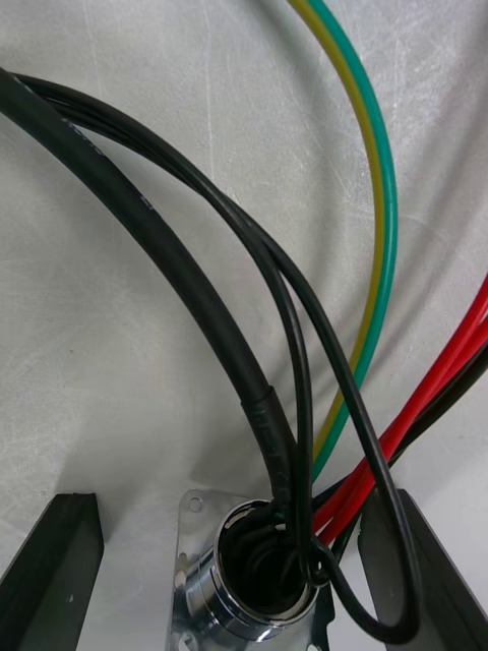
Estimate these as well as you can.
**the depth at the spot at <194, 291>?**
2.6 in or so.

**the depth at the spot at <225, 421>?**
3.8 in or so.

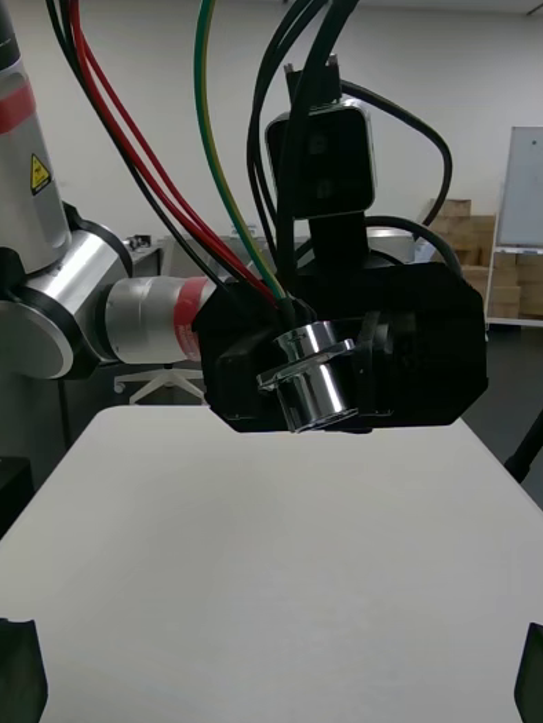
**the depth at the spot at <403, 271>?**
8.0 in or so.

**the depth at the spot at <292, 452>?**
36.5 in or so.

